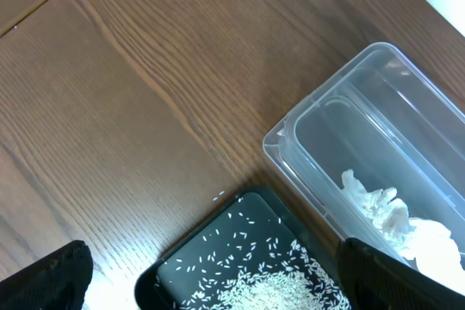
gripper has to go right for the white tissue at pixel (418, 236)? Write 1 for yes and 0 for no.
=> 1
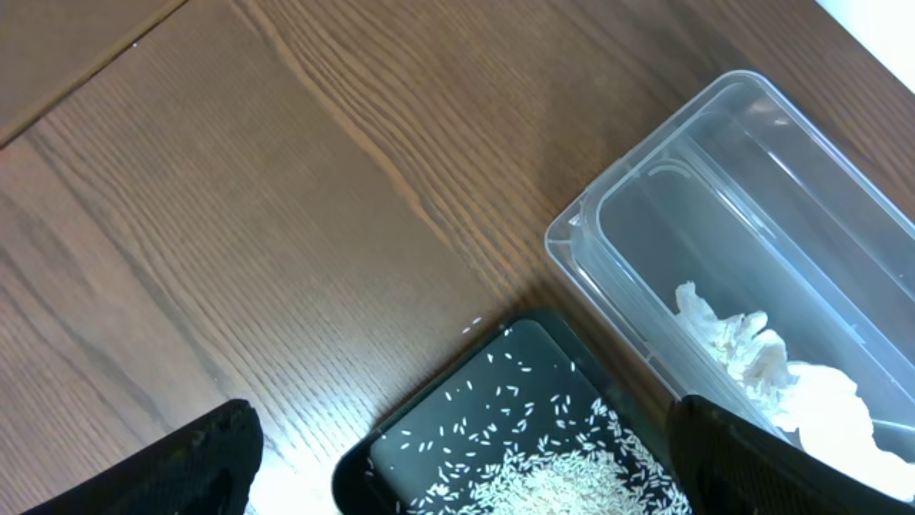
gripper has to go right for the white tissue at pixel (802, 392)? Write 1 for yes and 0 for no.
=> 1
